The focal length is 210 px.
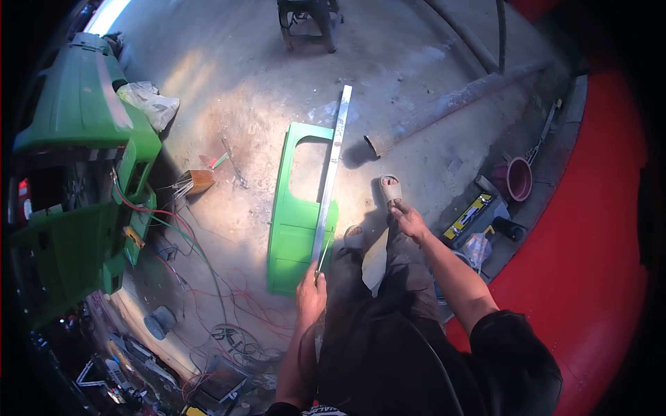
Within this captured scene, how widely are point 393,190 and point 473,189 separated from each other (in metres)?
0.609

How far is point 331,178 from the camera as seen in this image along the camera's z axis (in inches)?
46.74

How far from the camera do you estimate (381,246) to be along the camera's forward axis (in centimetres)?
126.1

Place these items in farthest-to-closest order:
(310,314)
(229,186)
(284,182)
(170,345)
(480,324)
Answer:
(170,345), (229,186), (284,182), (310,314), (480,324)

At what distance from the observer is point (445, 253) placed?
0.426 meters

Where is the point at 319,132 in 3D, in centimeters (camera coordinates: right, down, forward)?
(-6.0, -48.4, 114.5)

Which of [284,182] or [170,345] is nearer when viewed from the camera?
[284,182]

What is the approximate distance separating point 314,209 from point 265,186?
1.189 ft

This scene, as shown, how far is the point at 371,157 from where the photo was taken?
1.204 metres

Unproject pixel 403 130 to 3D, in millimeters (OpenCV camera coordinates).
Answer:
(352, -415, 922)

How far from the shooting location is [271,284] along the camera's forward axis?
131.4 centimetres

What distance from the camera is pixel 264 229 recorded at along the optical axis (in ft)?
4.464

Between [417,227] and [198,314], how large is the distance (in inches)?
83.46

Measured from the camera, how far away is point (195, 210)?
1.412 m

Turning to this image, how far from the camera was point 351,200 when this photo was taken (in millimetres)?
1275

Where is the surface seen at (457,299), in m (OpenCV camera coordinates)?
(0.256, 0.167, 0.349)

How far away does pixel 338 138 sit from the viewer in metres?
1.125

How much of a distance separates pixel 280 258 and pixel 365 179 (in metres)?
0.709

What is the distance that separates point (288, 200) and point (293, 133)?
39.0 centimetres

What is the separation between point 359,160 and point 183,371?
11.862 ft

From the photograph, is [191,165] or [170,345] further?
[170,345]

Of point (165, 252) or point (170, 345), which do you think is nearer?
point (165, 252)

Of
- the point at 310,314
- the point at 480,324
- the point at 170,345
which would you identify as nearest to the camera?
the point at 480,324
